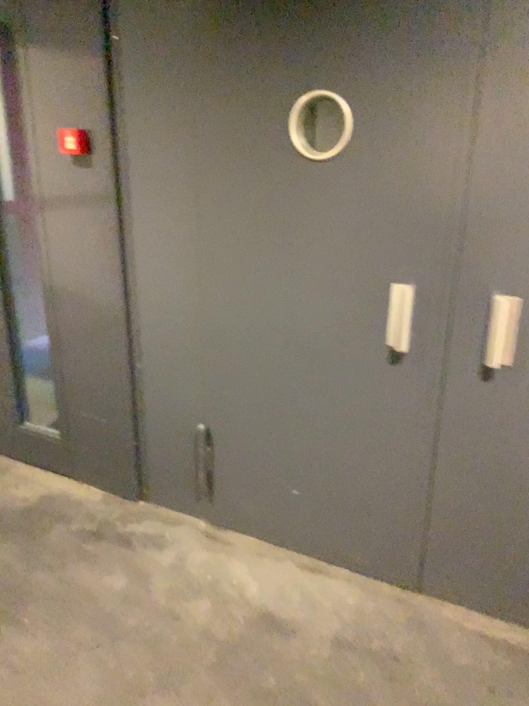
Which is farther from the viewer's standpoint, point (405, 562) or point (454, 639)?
point (405, 562)

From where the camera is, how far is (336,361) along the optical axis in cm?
199

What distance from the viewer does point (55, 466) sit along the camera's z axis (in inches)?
111

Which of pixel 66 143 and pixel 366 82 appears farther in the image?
pixel 66 143

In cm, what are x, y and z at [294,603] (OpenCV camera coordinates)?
(11, 89, 205)

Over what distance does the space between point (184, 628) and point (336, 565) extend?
0.61 m

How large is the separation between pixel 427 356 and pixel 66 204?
4.85 ft

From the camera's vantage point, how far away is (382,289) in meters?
1.84

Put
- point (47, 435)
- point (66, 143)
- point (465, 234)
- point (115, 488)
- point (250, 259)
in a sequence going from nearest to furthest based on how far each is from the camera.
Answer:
point (465, 234) < point (250, 259) < point (66, 143) < point (115, 488) < point (47, 435)

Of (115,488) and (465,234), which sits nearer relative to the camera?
(465,234)

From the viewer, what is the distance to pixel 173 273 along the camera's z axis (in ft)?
7.19

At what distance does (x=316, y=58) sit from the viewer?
172 cm

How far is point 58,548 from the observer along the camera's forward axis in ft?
7.57

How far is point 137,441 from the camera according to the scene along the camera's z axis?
253 cm

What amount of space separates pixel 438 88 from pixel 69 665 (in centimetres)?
198

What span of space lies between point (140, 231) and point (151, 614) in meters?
1.35

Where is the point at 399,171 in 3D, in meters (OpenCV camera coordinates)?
(0.39, -0.50, 1.71)

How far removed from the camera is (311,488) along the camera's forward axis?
7.17 feet

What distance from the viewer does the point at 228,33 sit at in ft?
5.98

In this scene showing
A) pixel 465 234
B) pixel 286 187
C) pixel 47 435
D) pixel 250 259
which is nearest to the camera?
pixel 465 234

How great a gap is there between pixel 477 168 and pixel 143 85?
1145mm

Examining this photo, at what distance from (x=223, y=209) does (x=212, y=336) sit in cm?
47

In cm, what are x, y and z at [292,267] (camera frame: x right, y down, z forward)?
(10, -26, 196)
